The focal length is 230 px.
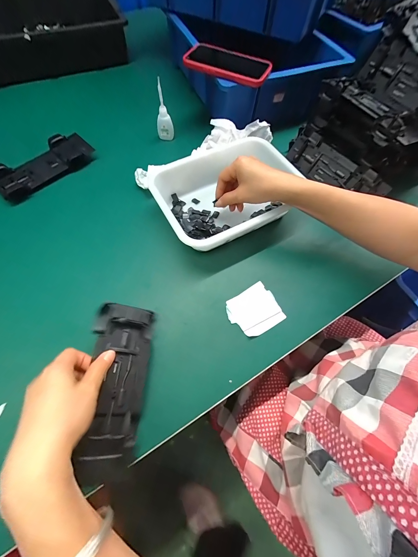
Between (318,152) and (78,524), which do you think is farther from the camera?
(318,152)

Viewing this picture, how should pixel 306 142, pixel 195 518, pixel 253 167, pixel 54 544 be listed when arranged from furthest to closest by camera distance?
pixel 195 518
pixel 306 142
pixel 253 167
pixel 54 544

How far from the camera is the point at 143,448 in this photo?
0.283 metres

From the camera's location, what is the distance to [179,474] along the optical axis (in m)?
0.827

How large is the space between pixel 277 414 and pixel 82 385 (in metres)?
0.318

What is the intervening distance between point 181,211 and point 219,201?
0.272 ft

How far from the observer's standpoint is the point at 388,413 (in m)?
0.197

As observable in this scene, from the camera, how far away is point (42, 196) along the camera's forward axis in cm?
46.0

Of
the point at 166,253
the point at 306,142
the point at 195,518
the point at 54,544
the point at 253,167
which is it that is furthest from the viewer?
the point at 195,518

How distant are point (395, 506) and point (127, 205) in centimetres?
52.5

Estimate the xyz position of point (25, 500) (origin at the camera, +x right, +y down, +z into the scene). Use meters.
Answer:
(-0.126, 0.152, 0.159)

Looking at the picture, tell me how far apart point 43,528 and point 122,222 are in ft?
1.359

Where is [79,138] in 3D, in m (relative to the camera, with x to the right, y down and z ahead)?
(-0.279, -0.302, 0.501)

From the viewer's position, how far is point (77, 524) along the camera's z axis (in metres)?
0.167

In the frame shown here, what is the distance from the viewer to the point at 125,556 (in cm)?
18.8

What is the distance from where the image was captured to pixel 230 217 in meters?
0.439

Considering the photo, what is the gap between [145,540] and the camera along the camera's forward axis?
77.4 centimetres

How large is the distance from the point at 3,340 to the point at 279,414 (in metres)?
0.472

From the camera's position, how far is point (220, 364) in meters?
0.329

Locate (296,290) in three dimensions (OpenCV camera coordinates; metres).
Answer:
(0.144, 0.020, 0.383)

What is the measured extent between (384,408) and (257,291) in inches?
8.23

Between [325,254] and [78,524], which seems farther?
[325,254]
